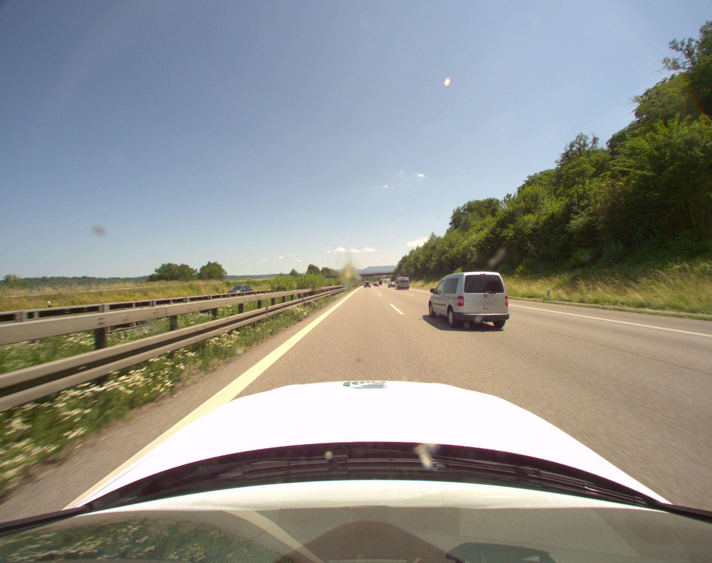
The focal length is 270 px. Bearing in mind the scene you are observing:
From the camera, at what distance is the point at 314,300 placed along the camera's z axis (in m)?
16.5

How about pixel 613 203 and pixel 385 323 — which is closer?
pixel 385 323

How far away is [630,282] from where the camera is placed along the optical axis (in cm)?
1670

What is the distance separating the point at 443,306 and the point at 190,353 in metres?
7.95

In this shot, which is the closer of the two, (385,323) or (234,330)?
(234,330)

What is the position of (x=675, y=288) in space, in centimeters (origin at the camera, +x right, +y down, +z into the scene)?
(1686, 44, 1430)

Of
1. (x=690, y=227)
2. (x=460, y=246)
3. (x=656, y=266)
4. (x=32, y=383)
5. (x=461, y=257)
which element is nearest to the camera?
(x=32, y=383)

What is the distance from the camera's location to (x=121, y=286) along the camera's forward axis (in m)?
31.3

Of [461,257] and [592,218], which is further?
[461,257]

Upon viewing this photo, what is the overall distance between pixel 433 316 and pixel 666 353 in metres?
6.81

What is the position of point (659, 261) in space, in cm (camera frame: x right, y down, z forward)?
(1873, -116, 1668)

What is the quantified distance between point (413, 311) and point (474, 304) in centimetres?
682

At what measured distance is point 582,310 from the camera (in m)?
13.5

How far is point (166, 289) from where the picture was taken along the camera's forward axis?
119 feet

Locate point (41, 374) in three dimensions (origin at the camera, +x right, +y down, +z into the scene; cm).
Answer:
(-310, 90, 259)

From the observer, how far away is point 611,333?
7.63 m

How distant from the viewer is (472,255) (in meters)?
50.5

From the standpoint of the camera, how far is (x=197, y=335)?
16.2ft

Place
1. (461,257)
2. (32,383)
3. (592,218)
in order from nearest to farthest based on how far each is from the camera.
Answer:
(32,383), (592,218), (461,257)

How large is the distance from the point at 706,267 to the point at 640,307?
12.6 feet

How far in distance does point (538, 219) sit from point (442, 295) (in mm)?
31224

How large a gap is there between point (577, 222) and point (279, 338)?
96.7 ft

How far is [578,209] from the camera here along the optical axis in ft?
88.3
